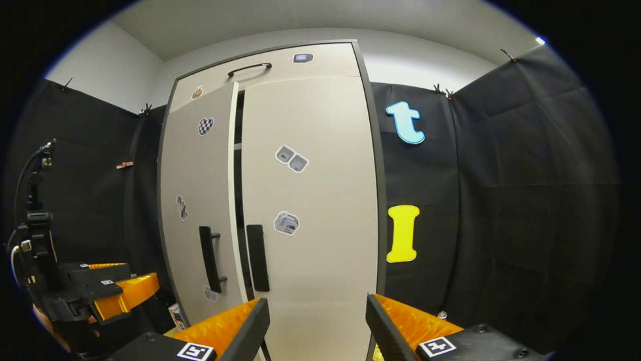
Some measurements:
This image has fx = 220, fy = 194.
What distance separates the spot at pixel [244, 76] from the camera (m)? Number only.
0.439

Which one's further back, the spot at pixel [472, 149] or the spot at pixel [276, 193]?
spot at pixel [472, 149]

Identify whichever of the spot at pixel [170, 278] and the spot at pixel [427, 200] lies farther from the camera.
spot at pixel [427, 200]

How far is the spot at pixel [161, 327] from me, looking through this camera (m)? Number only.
0.626

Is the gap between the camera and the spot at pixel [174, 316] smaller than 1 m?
Yes.

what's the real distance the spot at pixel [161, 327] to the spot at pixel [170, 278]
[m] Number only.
0.881

